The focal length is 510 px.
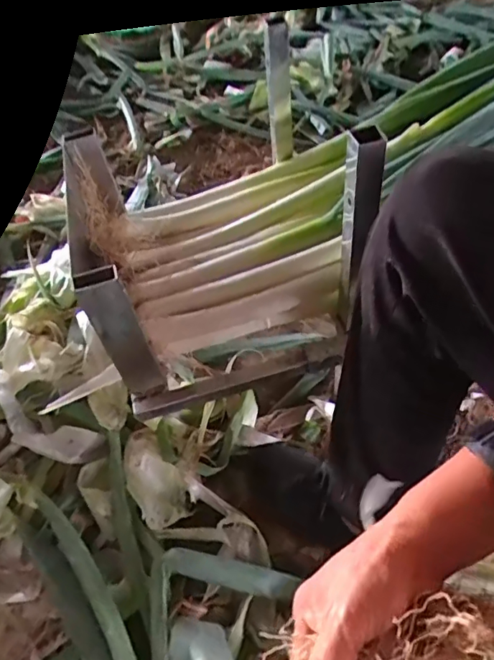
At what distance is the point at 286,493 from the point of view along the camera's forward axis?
0.608 metres

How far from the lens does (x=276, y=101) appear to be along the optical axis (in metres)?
0.707

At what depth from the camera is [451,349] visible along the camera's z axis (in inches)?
15.98

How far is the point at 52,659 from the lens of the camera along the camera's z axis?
0.563 m

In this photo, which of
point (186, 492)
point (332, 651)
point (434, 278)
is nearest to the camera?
point (332, 651)

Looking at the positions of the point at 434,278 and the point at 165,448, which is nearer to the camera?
the point at 434,278

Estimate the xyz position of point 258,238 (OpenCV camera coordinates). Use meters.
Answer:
(0.014, -0.116, 0.649)

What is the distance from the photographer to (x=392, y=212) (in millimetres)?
394

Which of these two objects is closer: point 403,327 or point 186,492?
point 403,327

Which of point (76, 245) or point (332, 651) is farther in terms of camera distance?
point (76, 245)

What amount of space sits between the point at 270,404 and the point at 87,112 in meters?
1.234

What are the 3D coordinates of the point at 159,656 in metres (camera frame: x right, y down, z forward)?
(-0.090, 0.335, 0.525)

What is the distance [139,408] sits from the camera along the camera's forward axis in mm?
579

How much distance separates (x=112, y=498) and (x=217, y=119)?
1.118 m

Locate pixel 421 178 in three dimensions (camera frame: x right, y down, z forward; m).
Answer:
(0.128, -0.111, 0.377)

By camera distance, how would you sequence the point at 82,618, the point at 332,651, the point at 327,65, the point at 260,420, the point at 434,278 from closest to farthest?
the point at 332,651, the point at 434,278, the point at 82,618, the point at 260,420, the point at 327,65

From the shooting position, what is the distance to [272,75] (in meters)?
0.678

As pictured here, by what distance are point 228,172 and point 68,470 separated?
860mm

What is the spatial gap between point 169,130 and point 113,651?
126.8 centimetres

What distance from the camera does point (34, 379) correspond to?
2.216 ft

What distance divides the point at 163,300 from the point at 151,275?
0.121ft

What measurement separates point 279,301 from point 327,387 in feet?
0.824

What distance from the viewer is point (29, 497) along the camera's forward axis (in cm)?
61.8
